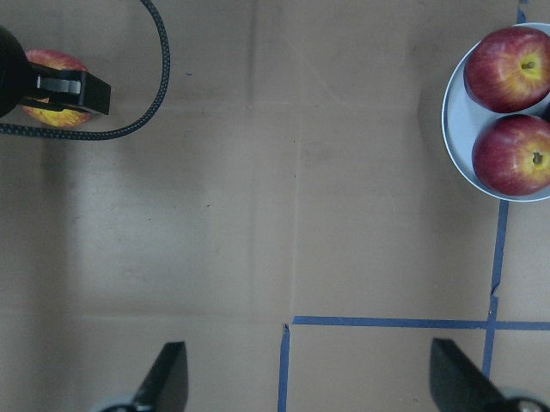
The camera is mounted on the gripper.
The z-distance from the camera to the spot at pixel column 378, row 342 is 46cm.
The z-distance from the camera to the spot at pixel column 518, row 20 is 42cm.
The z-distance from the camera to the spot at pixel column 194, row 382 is 46cm.
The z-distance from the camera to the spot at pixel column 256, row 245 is 44cm.
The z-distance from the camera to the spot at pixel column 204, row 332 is 46cm.
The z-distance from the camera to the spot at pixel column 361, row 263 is 45cm.
